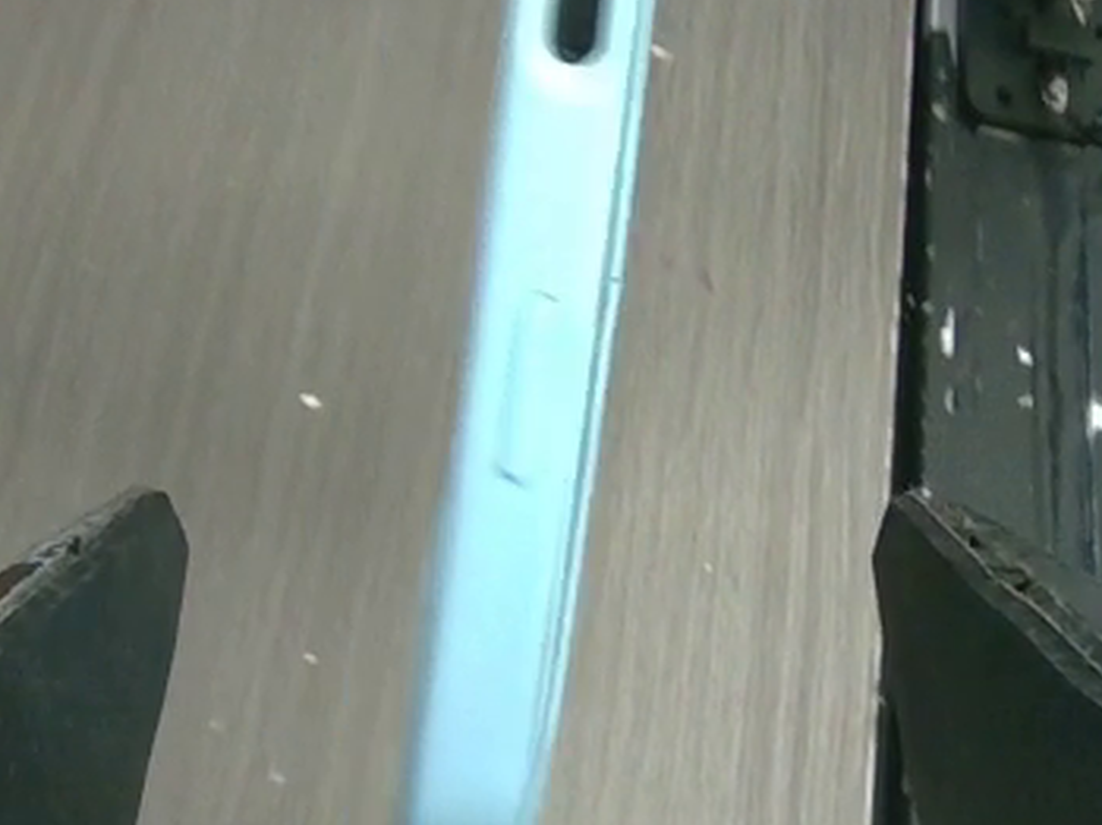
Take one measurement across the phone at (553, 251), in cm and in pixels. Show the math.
Physical span ≈ 1.4 cm
Edge pixels: (479, 242), (623, 261)
Apparent span = √((623 − 479)² + (261 − 242)²) = 145 px
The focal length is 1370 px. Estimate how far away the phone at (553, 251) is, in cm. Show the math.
Depth = focal length × physical span ÷ apparent span = 1370 × 1.4 ÷ 145 = 13.2 cm
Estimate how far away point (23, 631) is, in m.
0.102
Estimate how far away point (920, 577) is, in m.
0.134
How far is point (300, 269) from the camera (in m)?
0.447
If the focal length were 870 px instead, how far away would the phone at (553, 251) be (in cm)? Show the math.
Depth = focal length × physical span ÷ apparent span = 870 × 1.4 ÷ 145 = 8.4 cm
